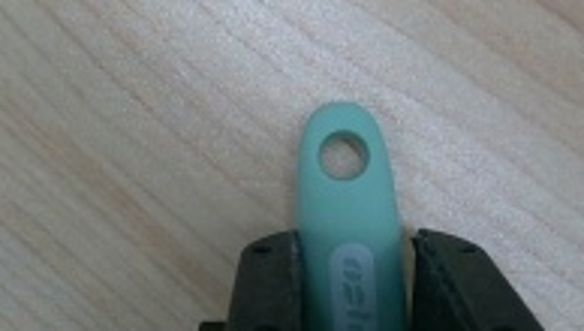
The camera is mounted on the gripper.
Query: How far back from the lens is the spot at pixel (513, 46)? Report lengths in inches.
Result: 4.4
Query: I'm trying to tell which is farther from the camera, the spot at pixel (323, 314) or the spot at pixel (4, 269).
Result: spot at pixel (4, 269)
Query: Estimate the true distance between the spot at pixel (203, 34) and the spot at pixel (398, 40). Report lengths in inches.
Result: 1.3
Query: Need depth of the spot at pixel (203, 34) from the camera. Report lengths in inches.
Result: 4.4
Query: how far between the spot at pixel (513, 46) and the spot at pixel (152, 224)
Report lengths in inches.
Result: 2.7
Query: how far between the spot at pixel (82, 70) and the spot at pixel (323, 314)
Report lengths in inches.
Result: 2.3
